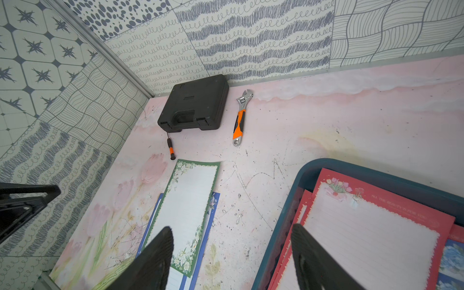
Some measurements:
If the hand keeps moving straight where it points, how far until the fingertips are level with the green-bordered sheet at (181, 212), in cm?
Roughly 24.7 centimetres ahead of the tips.

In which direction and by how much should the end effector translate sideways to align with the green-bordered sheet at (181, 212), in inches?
Probably 5.2 inches left.

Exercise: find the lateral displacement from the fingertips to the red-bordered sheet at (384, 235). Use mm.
Close to 243 millimetres right.

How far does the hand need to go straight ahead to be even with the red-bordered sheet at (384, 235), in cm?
Close to 10.8 centimetres.

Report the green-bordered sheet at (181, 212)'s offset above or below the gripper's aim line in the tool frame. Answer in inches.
Shift 10.3 inches down.

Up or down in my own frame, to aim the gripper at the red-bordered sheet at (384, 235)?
Shift down.

